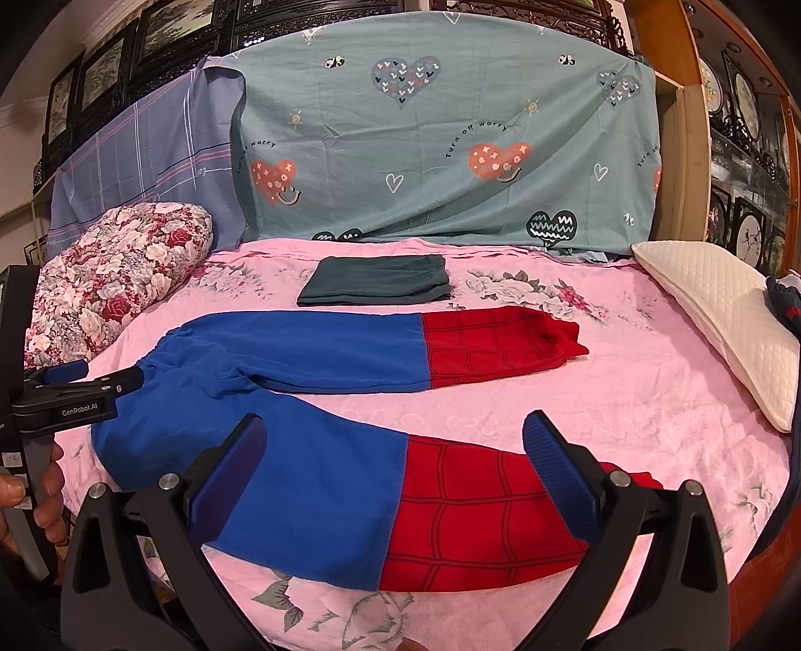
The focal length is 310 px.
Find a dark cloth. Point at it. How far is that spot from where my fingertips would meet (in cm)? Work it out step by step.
Where the fingertips would meet: at (398, 412), depth ≈ 12.9 cm
Dark cloth: at (390, 279), depth ≈ 55.6 cm
Ahead = object depth - fingertip depth = 55.6 - 12.9 = 42.7 cm
Right of the fingertips ≈ -1.1 cm
Down from the fingertips ≈ -12.3 cm
Straight-line distance = sqrt(ahead^2 + right^2 + down^2) = sqrt(42.7^2 + (-1.1)^2 + (-12.3)^2) = 44.4 cm
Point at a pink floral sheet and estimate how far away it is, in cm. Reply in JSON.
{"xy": [652, 398], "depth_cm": 30.0}
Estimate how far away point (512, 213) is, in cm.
71.0
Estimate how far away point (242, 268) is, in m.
0.715
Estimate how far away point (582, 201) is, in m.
0.674
